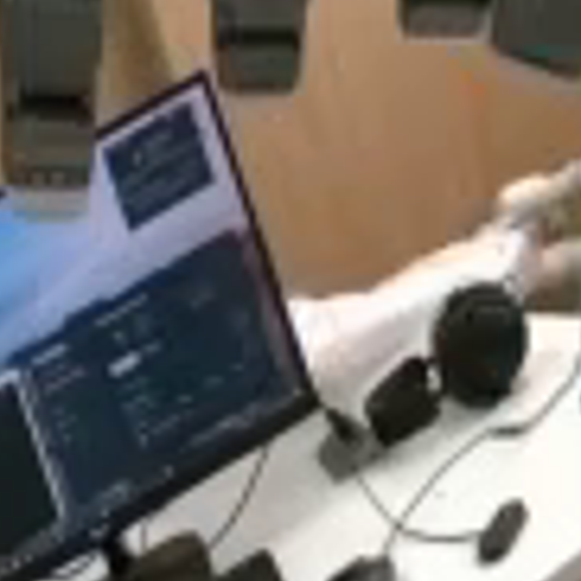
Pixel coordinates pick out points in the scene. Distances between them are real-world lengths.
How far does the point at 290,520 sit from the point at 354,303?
8.91 inches

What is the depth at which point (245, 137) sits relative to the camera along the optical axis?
103.31 inches

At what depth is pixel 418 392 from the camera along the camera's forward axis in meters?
1.06

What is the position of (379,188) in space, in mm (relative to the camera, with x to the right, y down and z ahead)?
(273, -239, 2807)

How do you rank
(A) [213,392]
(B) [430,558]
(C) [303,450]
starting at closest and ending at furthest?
(B) [430,558] < (A) [213,392] < (C) [303,450]

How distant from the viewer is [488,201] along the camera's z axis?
2.99 meters

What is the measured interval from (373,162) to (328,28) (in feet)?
1.12

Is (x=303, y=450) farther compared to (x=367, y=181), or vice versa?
(x=367, y=181)

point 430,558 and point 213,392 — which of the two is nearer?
point 430,558

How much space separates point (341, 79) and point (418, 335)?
5.476 ft

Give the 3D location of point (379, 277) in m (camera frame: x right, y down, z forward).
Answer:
(0.274, -0.028, 2.797)

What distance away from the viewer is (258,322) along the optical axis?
1023 mm

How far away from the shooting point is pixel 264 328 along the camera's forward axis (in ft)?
3.36

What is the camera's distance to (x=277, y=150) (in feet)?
8.74

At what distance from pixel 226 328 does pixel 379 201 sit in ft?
6.03

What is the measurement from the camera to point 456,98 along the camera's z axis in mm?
2947

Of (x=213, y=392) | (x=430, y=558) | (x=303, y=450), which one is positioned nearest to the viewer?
(x=430, y=558)

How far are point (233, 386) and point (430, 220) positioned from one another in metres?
1.96

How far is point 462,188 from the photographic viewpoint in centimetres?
294.5

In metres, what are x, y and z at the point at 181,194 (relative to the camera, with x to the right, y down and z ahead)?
(-0.128, -0.083, 1.018)

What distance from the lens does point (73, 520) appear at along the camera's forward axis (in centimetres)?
97.4

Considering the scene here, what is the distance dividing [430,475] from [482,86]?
7.126ft

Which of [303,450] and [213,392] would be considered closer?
[213,392]
